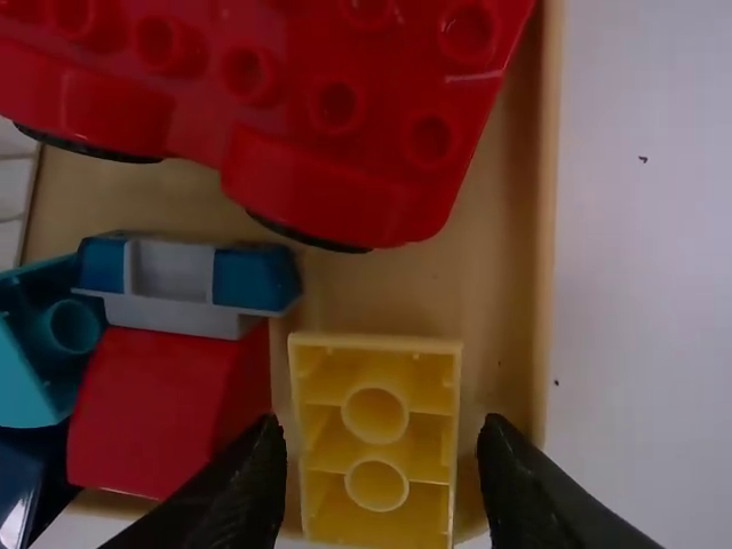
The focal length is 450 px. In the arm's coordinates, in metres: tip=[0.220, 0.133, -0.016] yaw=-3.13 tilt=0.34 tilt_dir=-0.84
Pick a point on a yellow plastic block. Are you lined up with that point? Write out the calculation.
Yellow plastic block: pixel (378, 450)
Going straight down, the gripper lands at: (378, 440)
Offset right in the image ≈ 0.001 m
Offset up in the image ≈ 0.001 m
Image right, in the arm's axes = (cos(yaw), sin(yaw)) = (cos(-3.13), sin(-3.13)) = (-1.000, -0.012)
Image up, in the arm's axes = (-sin(yaw), cos(yaw)) = (0.012, -1.000)
Move = offset right × image right + offset up × image up = 0.001 × (-1.000, -0.012) + 0.001 × (0.012, -1.000) = (-0.001, -0.001) m
Target = tip + move = (0.220, 0.133) + (-0.001, -0.001) = (0.219, 0.132) m
Distance to move = √((-0.001)² + (-0.001)²) = 0.001 m
Lined up (within 0.02 m)? 0.001 < 0.02, so yes
